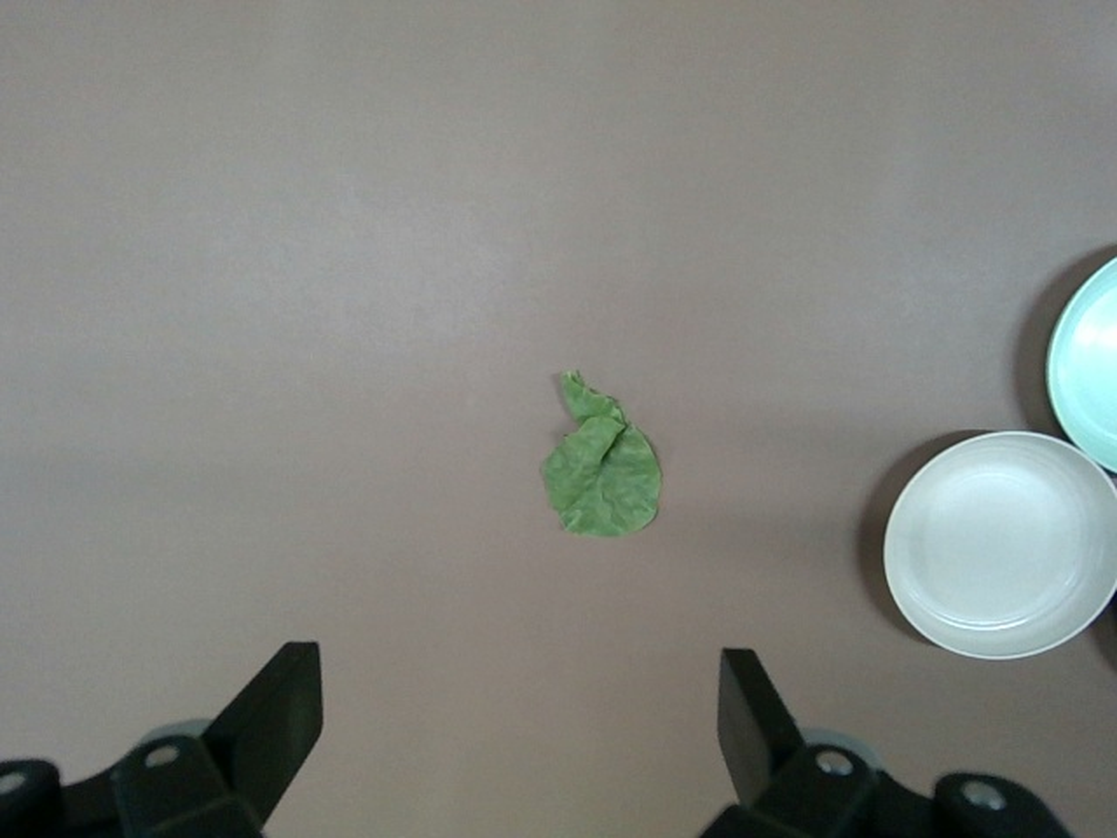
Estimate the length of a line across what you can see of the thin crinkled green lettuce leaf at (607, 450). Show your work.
Real size ~ 11.8 cm
Edges: (589, 534), (617, 406)
Size in the image = sqrt((617 - 589)**2 + (534 - 406)**2) = 131 px
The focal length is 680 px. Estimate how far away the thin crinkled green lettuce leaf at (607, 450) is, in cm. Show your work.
Depth = focal length * real size / size in the image = 680 * 11.8 / 131 = 61.3 cm
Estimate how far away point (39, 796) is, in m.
0.096
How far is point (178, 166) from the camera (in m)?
0.589
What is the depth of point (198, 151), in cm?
58.6
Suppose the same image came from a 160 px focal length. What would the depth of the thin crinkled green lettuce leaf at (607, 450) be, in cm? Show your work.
Depth = focal length * real size / size in the image = 160 * 11.8 / 131 = 14.4 cm
